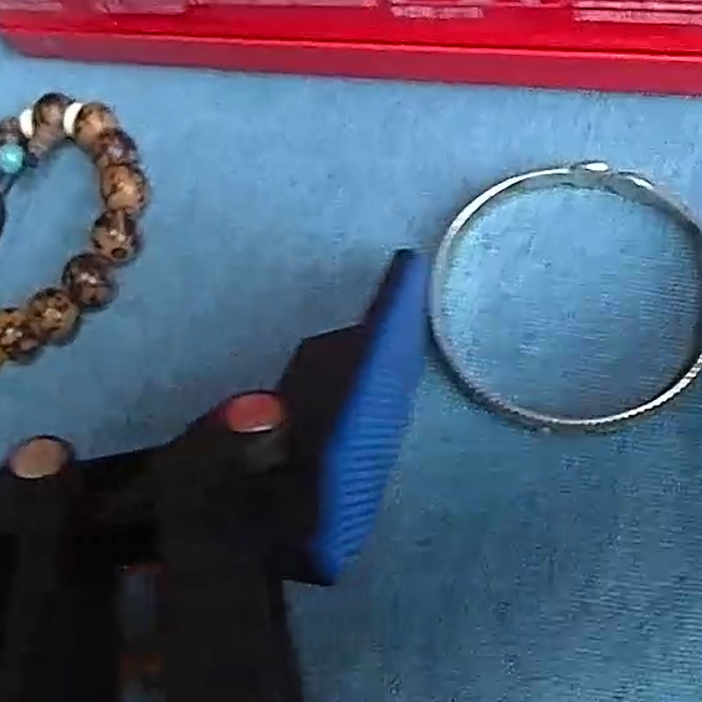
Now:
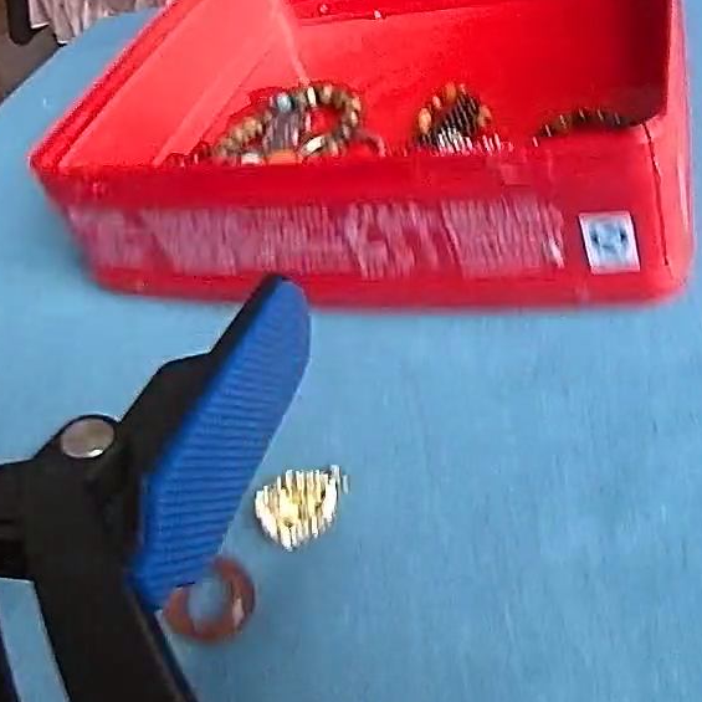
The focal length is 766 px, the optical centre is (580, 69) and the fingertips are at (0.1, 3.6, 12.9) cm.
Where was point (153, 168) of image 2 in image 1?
out of view
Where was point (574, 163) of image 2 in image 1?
out of view
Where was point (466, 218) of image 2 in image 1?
out of view
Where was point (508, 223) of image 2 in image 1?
out of view
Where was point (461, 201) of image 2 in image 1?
out of view
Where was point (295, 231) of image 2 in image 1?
out of view
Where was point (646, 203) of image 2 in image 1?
out of view
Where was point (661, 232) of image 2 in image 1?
out of view
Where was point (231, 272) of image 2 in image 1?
[177, 11]
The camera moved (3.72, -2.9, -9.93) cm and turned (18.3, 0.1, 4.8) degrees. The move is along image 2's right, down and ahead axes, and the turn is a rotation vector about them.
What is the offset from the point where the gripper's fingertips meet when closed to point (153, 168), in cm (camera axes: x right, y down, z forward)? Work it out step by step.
Same point in image 1: out of view, so can't triangulate
Depth by eye ~ 22.3 cm
Right of the camera ~ -14.1 cm
Down from the camera ~ 3.3 cm
From the fingertips = (right, down, depth) - fingertips = (-14.1, 3.3, 22.3) - (0.1, 3.6, 12.9) = (-14.2, -0.3, 9.4) cm
Between the fingers? no
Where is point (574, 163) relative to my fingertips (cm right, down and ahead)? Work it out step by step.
Same point in image 1: out of view, so can't triangulate
Depth by eye ~ 20.5 cm
Right of the camera = (x - centre x) * depth / focal length = (574 - 580) * 20.5 / 766 = -0.2 cm
Down from the camera = (y - centre y) * depth / focal length = (163 - 69) * 20.5 / 766 = 2.5 cm
From the fingertips = (right, down, depth) - fingertips = (-0.2, 2.5, 20.5) - (0.1, 3.6, 12.9) = (-0.3, -1.1, 7.6) cm
Between the fingers? no
